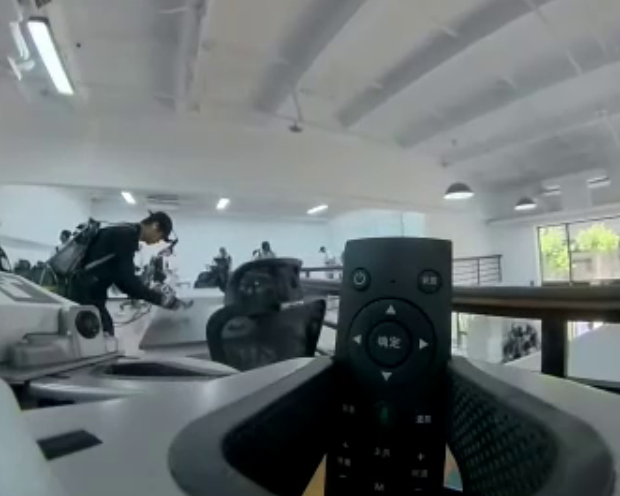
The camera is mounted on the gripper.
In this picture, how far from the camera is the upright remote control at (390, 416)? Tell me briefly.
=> The upright remote control at (390, 416) sits about 0.3ft away.
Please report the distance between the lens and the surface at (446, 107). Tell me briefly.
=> About 12.5ft from the camera.
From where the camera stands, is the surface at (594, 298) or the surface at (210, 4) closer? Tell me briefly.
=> The surface at (594, 298) sits closer.
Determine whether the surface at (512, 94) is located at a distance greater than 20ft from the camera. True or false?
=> False
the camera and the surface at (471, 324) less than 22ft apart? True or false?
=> True
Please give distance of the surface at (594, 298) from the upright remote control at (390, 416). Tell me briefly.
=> About 2.0ft, straight-line.
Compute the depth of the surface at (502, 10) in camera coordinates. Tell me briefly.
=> Estimated at 6.4ft.
